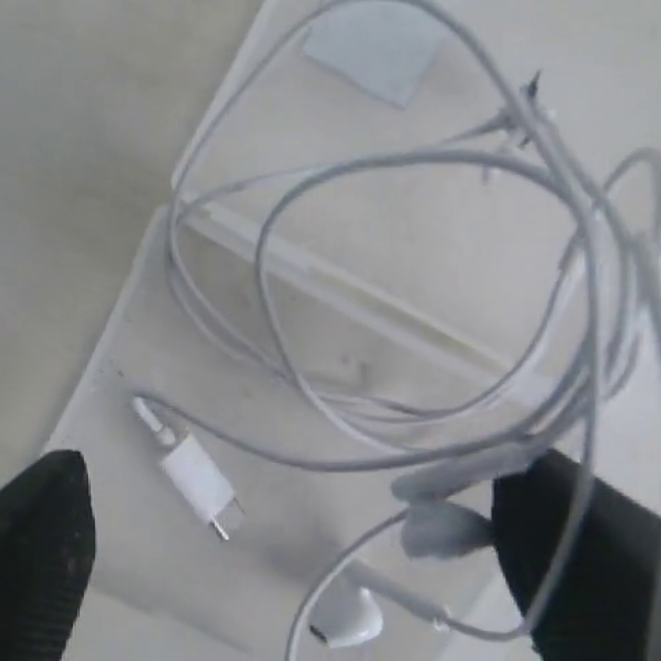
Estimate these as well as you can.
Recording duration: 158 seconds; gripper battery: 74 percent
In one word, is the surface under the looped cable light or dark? Light
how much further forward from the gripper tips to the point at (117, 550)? That'd be 1.3 in.
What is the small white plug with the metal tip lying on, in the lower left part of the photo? A pale, flat panel
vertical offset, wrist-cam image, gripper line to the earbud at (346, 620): 2.1 in down.
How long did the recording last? The recording lasted 158 seconds.
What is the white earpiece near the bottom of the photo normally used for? Listening to audio
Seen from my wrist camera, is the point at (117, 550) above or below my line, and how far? A correction of 1.5 in down.
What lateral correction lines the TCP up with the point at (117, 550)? Looks like 1.6 in left.
